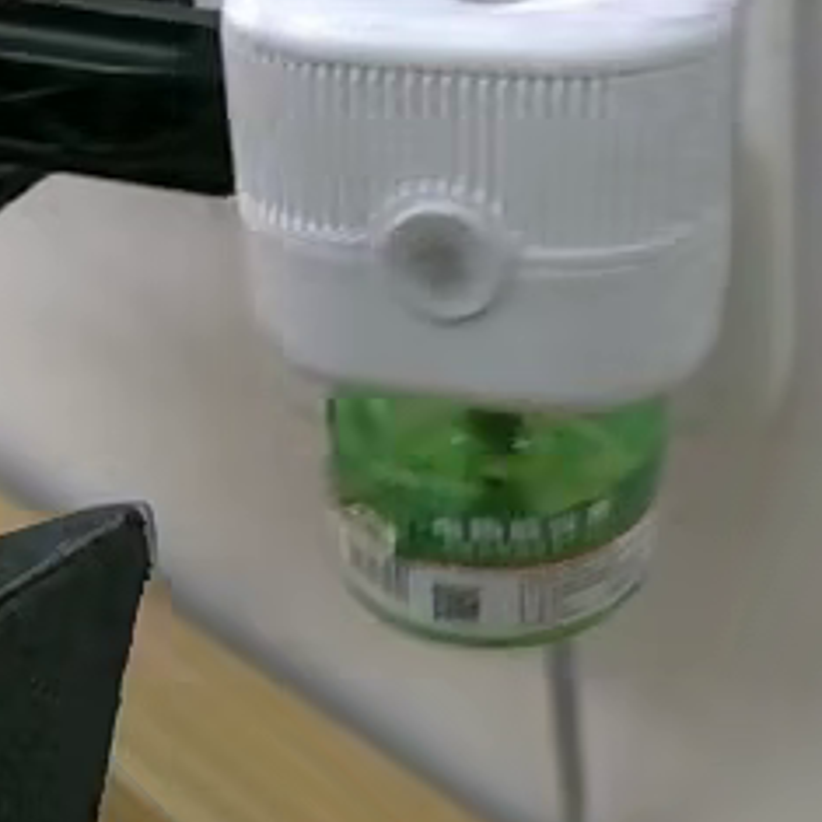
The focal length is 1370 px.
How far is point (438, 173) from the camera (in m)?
0.13
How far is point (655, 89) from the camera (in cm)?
13.0
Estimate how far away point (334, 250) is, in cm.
13.9
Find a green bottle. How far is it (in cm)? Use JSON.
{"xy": [494, 529], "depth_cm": 16.6}
